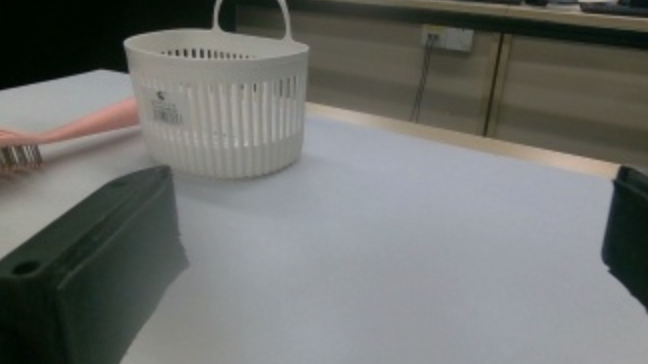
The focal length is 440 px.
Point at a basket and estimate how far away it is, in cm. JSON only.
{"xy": [219, 81], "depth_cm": 31.4}
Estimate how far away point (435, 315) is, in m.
0.23
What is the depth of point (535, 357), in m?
0.20
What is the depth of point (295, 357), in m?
0.20
